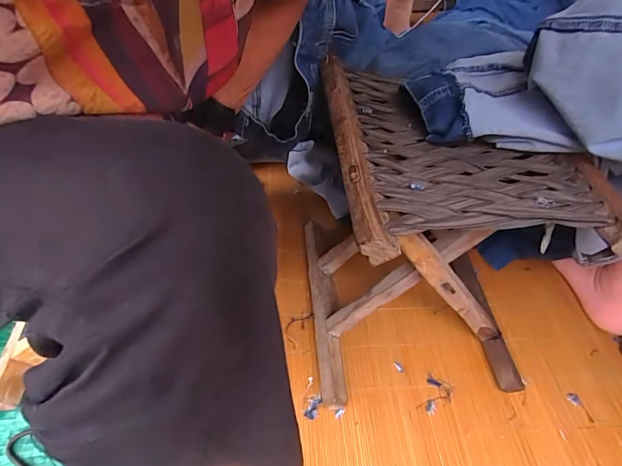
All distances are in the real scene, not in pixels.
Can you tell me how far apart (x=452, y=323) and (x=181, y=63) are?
487mm

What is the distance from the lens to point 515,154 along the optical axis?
386mm

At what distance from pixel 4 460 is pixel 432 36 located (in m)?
0.70

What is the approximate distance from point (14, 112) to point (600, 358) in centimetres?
68.0

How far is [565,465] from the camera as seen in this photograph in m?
0.44

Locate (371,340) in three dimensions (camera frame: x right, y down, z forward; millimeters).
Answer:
(83, 149, 544)

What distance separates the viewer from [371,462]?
1.448 feet

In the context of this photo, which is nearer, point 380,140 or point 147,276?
point 147,276

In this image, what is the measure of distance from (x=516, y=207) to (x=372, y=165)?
0.12 m

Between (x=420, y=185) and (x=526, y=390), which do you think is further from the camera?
(x=526, y=390)

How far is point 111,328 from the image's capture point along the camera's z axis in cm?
14.6

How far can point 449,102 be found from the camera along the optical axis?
38.1 cm

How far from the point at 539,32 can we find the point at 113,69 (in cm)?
33.9

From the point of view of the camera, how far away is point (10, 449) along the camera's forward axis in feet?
1.49

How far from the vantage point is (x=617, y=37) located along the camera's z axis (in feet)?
1.00

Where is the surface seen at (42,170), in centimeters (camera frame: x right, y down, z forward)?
(-9.7, -2.3, 14.5)

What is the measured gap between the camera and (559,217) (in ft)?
1.06

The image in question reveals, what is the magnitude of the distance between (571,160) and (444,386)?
30.5 cm

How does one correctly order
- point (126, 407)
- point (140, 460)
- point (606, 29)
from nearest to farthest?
point (126, 407), point (140, 460), point (606, 29)

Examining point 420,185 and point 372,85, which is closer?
point 420,185

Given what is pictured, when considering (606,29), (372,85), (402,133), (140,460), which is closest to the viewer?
(140,460)

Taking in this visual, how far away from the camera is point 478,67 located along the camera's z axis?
0.42 m

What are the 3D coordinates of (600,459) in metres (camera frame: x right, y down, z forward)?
(0.330, 0.258, 0.446)
